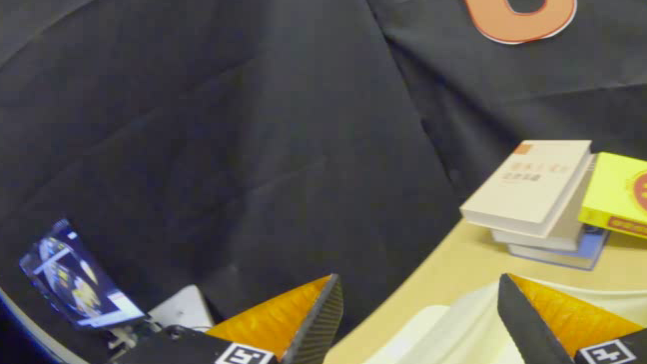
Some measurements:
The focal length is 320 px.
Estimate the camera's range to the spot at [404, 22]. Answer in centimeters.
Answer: 85.6 cm.
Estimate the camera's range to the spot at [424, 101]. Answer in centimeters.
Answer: 96.4 cm.
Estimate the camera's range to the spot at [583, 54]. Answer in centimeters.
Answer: 50.1 cm.
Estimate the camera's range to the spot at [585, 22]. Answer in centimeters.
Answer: 45.1 cm.
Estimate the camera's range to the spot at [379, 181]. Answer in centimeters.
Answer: 99.2 cm.
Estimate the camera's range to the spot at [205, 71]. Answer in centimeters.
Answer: 80.1 cm.
